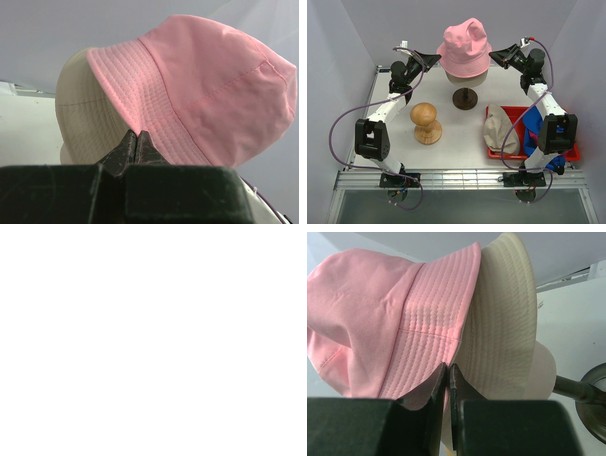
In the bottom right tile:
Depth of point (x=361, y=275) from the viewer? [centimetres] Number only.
18.2

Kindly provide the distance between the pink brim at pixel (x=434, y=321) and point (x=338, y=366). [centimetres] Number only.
13.6

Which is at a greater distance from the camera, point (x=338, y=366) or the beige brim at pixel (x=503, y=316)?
point (x=338, y=366)

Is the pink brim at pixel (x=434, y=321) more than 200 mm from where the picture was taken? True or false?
False.

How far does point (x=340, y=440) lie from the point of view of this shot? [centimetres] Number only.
3.0

